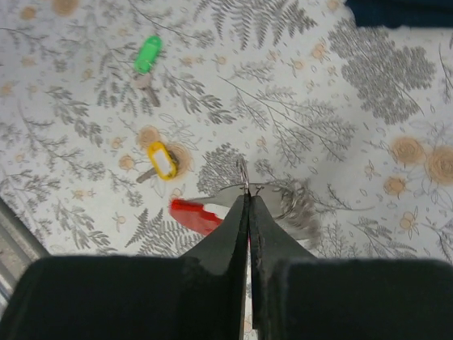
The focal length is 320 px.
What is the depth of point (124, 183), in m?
0.365
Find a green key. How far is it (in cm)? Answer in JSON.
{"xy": [153, 44], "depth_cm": 37.8}
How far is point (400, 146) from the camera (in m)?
0.326
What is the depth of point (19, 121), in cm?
39.6
